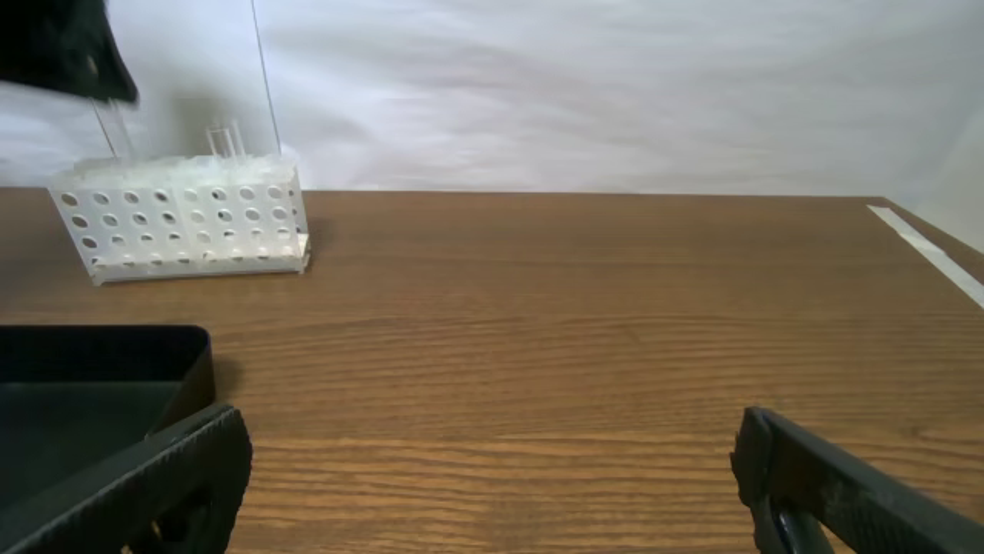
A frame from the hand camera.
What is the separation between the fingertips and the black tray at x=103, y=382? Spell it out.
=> thirty-five centimetres
